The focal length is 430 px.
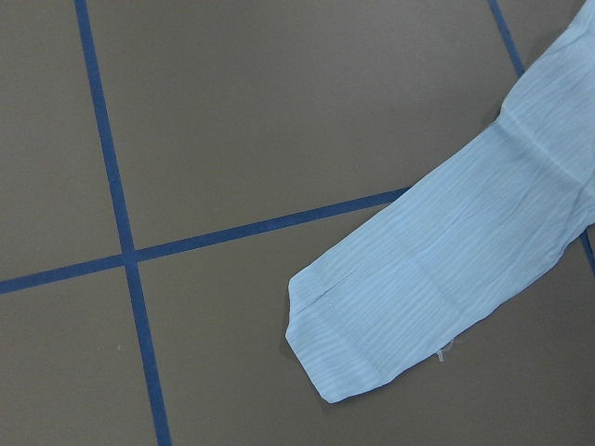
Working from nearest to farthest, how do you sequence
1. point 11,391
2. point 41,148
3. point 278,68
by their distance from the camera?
point 11,391
point 41,148
point 278,68

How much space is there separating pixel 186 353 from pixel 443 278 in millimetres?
226

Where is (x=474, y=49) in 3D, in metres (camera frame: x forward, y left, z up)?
(0.432, -0.177, 0.176)

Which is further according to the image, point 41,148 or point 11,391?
point 41,148

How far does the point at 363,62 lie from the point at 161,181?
0.719 ft

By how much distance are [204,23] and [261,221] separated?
196 millimetres

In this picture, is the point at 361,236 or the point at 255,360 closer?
the point at 255,360

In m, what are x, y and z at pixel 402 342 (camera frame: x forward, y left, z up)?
(0.362, -0.087, -0.098)

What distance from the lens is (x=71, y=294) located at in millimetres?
344

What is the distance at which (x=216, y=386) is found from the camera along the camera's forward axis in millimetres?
343

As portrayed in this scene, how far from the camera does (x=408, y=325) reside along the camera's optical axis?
36.6cm

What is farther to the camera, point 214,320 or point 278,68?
point 278,68

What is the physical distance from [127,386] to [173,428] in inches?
1.88

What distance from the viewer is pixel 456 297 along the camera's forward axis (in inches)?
14.80

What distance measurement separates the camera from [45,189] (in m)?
0.358

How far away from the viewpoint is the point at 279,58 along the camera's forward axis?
405 mm

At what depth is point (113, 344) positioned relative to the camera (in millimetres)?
340

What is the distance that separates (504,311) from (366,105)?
22.4 cm

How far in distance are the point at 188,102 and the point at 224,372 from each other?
234 mm

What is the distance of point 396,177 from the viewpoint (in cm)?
39.5

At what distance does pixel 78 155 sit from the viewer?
366 mm

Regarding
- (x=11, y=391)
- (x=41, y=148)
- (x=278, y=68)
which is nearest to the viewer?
(x=11, y=391)

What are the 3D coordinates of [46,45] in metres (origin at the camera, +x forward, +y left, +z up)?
(0.383, 0.223, 0.160)
